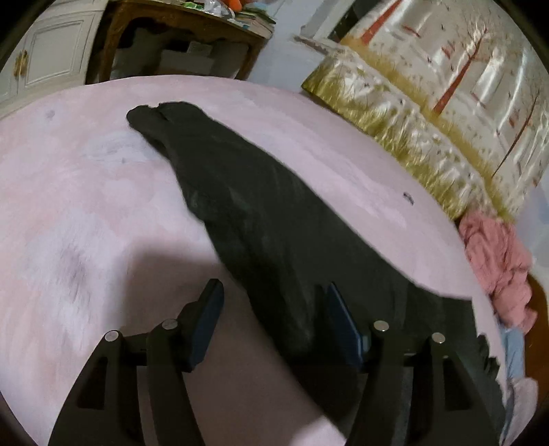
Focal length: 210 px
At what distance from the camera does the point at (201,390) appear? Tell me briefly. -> It's about 0.067 meters away.
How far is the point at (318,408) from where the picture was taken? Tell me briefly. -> It's roughly 0.081 meters from the lens.
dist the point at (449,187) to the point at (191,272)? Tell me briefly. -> Roughly 1.269 meters in a straight line.
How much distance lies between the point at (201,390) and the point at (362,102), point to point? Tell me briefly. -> About 1.126 meters, straight-line.
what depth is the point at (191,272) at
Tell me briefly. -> I'd estimate 0.102 meters.
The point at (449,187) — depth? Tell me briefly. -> 0.835 meters.
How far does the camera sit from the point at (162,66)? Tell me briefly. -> Close to 0.778 meters.
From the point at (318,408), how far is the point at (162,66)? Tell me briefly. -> I get 1.370 meters.
